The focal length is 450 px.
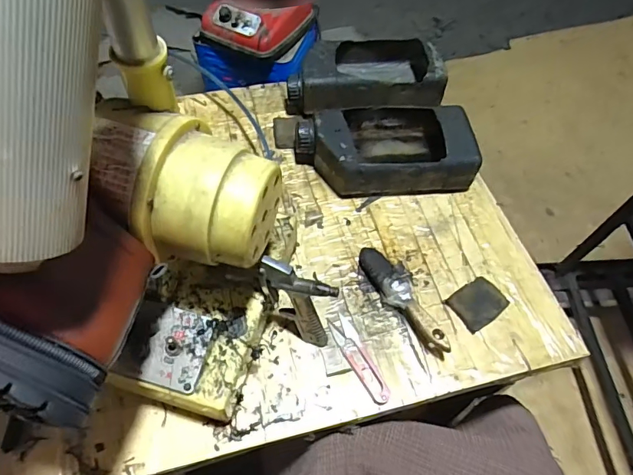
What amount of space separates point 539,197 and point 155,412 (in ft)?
3.992

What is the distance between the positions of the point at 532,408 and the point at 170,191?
96.2cm

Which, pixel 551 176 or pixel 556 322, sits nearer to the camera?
pixel 556 322

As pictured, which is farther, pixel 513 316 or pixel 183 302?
pixel 513 316

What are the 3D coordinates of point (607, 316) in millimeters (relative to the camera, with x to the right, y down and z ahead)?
(704, 192, 1082)

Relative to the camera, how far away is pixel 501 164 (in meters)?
1.385

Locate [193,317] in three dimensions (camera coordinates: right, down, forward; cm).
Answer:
(-10.9, 7.1, 39.7)

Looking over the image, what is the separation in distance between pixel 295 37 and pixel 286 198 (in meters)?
0.547

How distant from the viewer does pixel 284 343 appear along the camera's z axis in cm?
47.1

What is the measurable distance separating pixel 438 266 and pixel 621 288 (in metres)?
0.744

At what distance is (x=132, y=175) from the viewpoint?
12.42 inches

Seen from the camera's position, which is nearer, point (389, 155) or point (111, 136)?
point (111, 136)

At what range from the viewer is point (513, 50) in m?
1.675

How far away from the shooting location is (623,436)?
2.711 feet

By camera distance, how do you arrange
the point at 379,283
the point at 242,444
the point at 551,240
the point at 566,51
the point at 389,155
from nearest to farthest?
the point at 242,444, the point at 379,283, the point at 389,155, the point at 551,240, the point at 566,51

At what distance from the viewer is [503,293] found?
0.516 meters

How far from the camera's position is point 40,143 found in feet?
0.636

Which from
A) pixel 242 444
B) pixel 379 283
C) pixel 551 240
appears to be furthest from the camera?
pixel 551 240

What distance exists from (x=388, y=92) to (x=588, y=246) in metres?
0.561

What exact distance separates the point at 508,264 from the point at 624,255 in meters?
0.792

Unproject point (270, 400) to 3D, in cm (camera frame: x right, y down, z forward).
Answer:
(-4.5, 16.0, 43.9)

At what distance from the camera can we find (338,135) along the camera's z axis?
559mm

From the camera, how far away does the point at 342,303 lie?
50.1 centimetres
